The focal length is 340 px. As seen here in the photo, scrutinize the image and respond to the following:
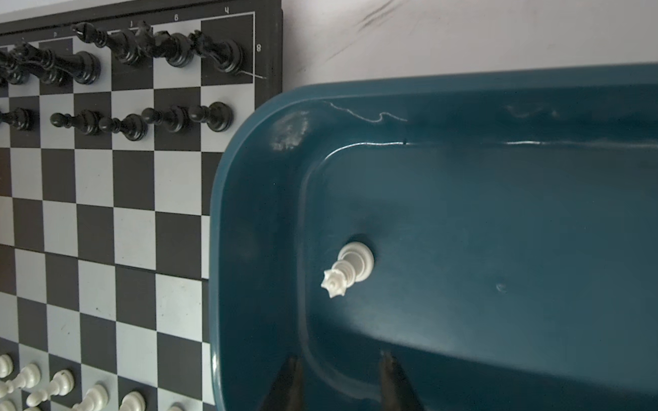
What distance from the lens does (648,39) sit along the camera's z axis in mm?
137

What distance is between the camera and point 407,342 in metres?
0.19

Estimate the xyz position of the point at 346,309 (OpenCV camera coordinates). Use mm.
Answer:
(10, 55, 197)

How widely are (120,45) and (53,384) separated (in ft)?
0.74

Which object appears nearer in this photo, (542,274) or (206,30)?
(542,274)

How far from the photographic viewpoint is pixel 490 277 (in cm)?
16.8

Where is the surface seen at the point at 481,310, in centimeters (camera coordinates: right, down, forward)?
(7.7, 4.9, 17.2)

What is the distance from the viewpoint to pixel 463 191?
167 mm

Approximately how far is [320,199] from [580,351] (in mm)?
143

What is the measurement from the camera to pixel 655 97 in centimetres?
9.9

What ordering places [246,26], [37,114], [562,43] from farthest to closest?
[37,114] → [246,26] → [562,43]

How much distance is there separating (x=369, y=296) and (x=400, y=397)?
115 mm

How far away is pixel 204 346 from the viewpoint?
21.4 centimetres

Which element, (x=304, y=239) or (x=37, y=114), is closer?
(x=304, y=239)

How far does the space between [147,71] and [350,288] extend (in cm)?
17.4

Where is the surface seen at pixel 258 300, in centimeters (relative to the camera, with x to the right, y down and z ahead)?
(-3.5, 4.4, 17.3)

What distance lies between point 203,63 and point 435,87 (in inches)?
5.62

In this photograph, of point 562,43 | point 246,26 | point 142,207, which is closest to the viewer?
point 562,43

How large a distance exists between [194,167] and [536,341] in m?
0.20

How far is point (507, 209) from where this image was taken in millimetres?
161

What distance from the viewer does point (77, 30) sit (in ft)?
0.59

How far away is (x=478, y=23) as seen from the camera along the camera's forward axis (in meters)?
0.16

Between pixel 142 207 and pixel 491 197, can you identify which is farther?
pixel 142 207
